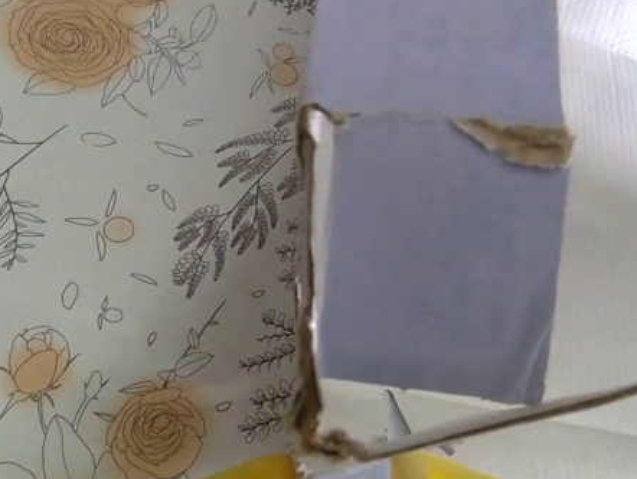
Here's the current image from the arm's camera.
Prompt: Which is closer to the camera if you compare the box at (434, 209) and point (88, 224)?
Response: box at (434, 209)

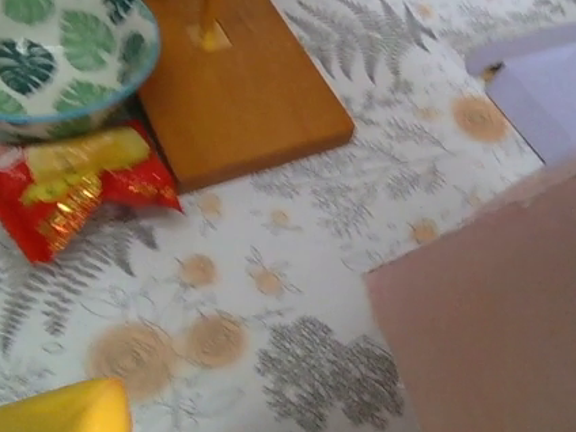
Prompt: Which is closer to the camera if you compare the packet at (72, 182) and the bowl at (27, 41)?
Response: packet

